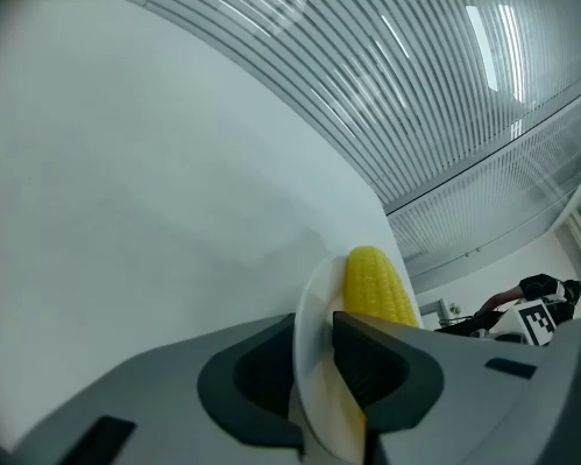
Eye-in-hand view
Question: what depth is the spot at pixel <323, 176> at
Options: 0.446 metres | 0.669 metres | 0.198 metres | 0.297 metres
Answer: 0.297 metres

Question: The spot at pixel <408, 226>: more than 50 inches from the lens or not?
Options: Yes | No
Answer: No

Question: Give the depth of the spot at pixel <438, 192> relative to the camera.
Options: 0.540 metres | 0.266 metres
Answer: 0.540 metres

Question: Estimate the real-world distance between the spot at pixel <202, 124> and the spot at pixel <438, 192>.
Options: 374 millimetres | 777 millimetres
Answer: 777 millimetres

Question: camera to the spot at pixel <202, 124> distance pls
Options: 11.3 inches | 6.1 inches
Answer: 6.1 inches

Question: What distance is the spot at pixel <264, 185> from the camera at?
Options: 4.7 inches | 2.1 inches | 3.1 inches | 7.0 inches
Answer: 7.0 inches

